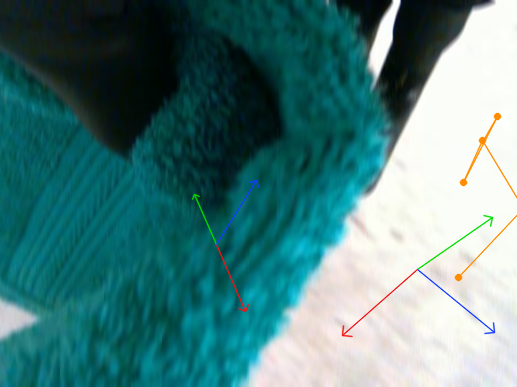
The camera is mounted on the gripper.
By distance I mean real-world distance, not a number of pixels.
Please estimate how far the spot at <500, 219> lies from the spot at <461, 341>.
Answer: ~20 cm.
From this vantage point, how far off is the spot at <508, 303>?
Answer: ~52 cm.
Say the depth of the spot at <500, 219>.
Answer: ~56 cm.
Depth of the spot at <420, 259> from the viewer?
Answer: ~52 cm.
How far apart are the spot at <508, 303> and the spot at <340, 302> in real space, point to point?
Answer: ~24 cm.
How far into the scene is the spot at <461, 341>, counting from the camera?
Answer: ~50 cm.
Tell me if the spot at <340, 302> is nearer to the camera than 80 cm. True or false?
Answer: True.
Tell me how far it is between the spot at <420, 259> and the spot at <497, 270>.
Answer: ~12 cm.
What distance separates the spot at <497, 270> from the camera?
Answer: ~53 cm.
